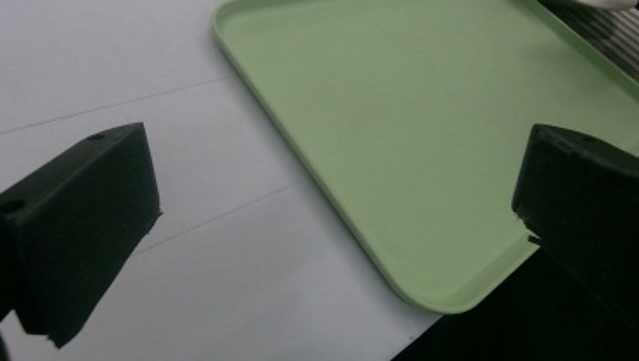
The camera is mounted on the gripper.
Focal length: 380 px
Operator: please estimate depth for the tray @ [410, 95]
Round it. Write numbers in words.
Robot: Twenty-nine centimetres.
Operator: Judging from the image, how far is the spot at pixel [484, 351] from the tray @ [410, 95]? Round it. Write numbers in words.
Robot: Eighteen centimetres.
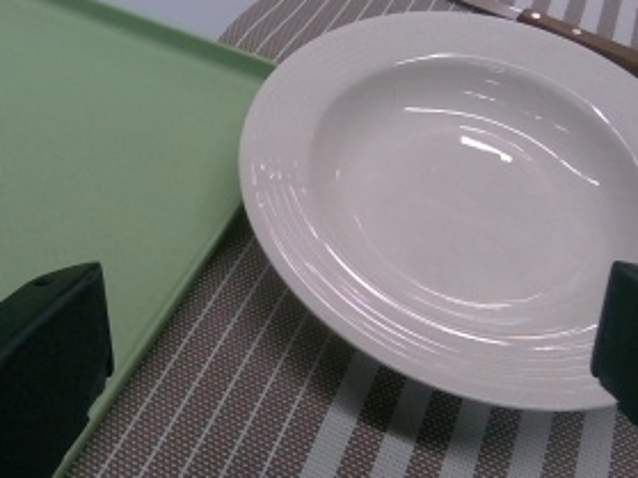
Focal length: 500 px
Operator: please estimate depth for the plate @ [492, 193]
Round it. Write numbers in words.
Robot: Twenty-four centimetres.
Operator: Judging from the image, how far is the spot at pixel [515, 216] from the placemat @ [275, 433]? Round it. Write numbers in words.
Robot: Fifteen centimetres.
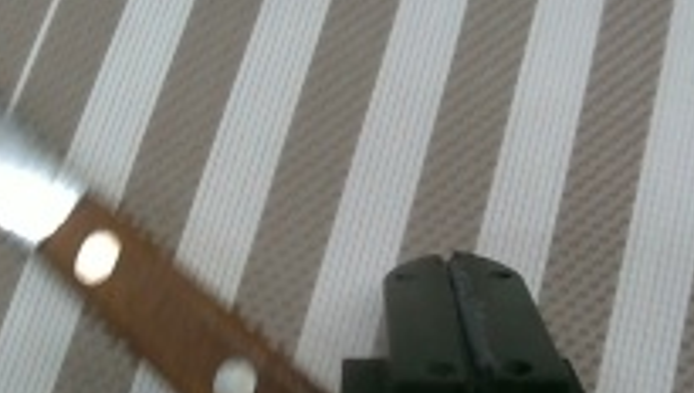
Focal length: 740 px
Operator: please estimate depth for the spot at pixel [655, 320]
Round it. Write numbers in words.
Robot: Eleven centimetres.
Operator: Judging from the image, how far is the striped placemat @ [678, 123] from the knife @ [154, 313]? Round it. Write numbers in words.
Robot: Nine centimetres.
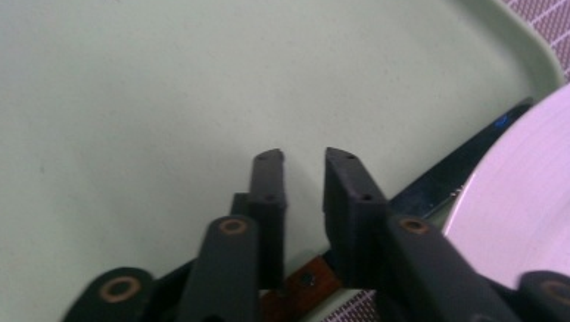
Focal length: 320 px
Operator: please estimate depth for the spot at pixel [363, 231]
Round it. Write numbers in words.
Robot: Eight centimetres.
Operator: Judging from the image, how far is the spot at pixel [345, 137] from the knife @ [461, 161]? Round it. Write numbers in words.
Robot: Five centimetres.
